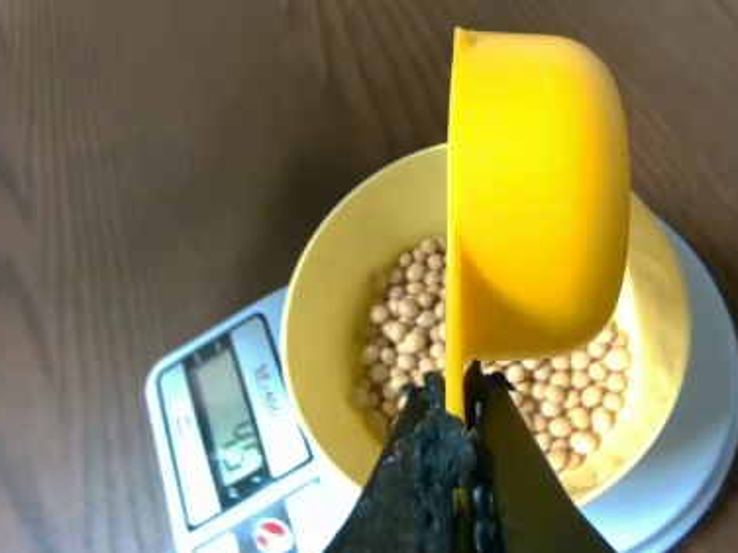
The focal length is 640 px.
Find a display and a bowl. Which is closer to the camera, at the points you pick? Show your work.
Display: at (234, 434), depth ≈ 24.8 cm
Bowl: at (391, 212), depth ≈ 22.5 cm
Compare the depths: 22.5 < 24.8
Closer to the camera: bowl
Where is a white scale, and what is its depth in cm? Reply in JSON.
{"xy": [260, 499], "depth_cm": 23.3}
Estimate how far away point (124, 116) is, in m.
0.38
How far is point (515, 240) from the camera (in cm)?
9.4
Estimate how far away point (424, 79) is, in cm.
34.8
